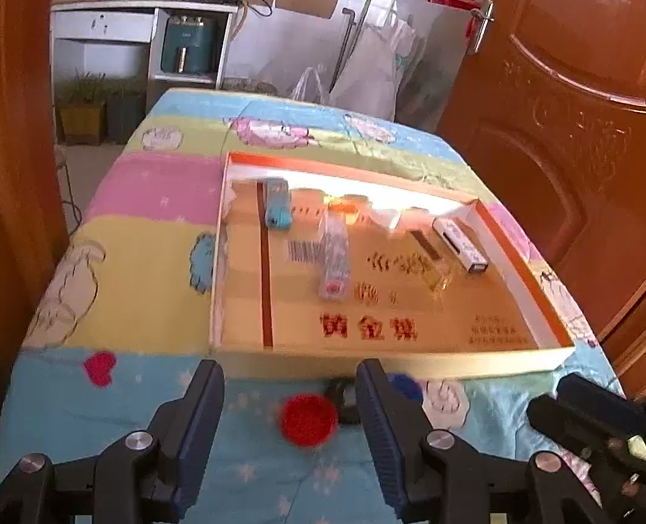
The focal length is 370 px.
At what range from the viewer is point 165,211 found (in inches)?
11.77

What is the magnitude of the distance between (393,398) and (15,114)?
22.5 centimetres

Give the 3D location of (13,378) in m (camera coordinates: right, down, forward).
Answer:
(-0.177, 0.067, 0.151)

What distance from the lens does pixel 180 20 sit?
52.24 inches

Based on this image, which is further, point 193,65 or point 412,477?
point 193,65

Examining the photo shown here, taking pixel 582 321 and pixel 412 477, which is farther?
pixel 582 321

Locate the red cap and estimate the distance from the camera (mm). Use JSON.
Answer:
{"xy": [307, 420], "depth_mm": 193}

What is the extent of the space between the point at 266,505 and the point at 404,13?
2307 mm

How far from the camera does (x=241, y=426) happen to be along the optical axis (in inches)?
7.29

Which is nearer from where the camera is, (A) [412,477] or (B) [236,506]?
(A) [412,477]

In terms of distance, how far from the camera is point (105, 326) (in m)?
0.201

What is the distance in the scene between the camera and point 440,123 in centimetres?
111.4

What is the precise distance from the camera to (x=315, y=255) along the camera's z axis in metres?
0.298

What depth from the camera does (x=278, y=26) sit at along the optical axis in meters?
1.723

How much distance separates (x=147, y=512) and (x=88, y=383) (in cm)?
14.7

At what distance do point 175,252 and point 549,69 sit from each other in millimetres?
882

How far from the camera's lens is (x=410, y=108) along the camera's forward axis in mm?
1590

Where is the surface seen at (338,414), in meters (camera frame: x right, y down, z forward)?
(0.010, 0.087, 0.199)
